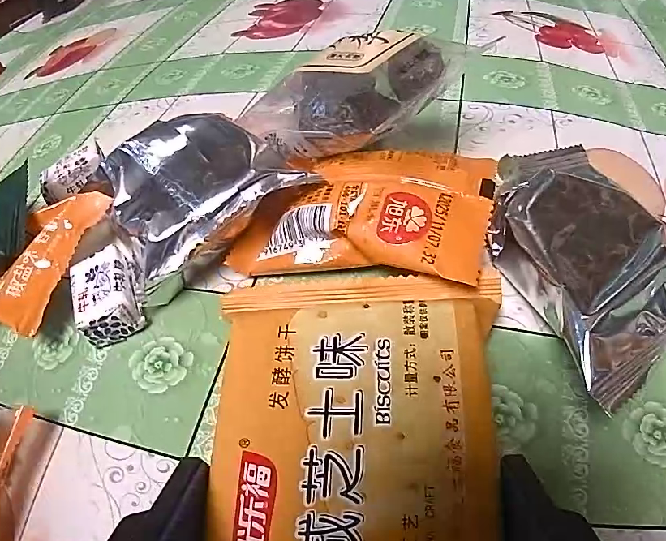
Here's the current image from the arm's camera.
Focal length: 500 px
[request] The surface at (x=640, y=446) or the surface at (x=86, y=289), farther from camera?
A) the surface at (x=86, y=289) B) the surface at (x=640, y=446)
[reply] A)
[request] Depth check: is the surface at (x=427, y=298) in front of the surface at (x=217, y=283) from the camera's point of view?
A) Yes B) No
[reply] A)
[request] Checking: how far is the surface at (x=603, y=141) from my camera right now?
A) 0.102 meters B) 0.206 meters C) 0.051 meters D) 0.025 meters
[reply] B)
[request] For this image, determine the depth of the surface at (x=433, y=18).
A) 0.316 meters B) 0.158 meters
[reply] A)
